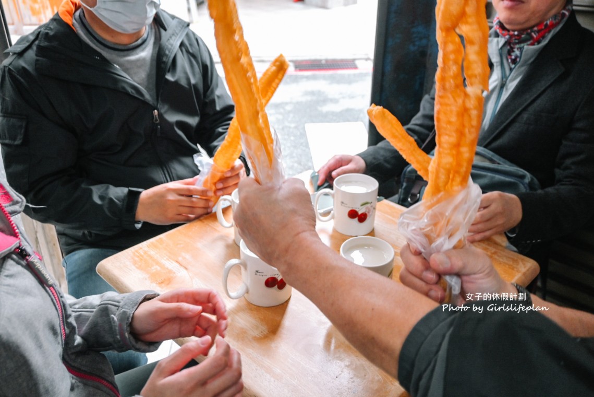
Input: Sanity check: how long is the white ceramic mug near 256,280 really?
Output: 11.0cm
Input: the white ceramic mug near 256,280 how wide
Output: 7.3cm
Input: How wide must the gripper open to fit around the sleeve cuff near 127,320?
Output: 9.1cm
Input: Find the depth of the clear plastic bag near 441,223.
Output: 95.1cm
